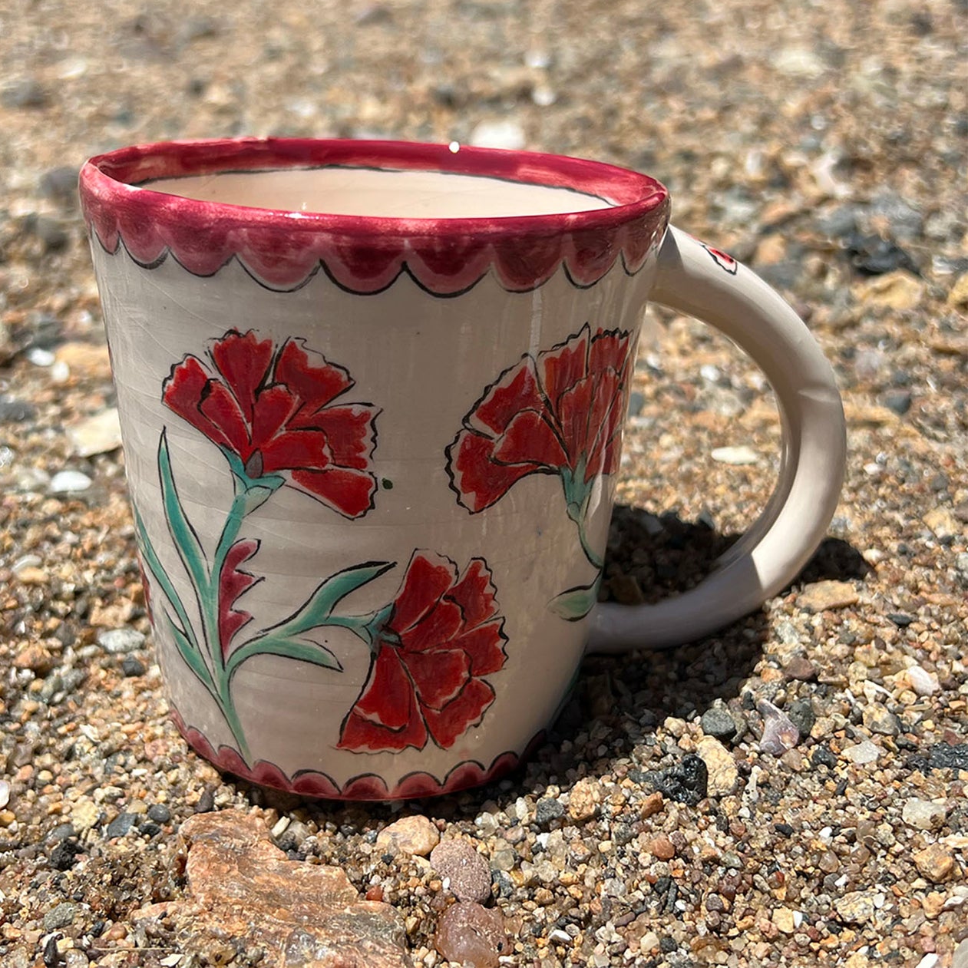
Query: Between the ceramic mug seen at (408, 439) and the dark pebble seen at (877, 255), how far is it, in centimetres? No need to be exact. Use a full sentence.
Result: The 3D distance between the dark pebble seen at (877, 255) and the ceramic mug seen at (408, 439) comes to 20 cm.
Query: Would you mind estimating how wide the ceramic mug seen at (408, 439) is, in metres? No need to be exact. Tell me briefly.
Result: The ceramic mug seen at (408, 439) measures 0.10 m across.
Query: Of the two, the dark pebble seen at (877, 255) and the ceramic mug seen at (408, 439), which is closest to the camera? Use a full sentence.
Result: Weighing the dark pebble seen at (877, 255) against the ceramic mug seen at (408, 439) for camera distance, the nearer is the ceramic mug.
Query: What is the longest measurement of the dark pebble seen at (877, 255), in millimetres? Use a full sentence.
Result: At its longest, the dark pebble seen at (877, 255) measures roughly 18 mm.
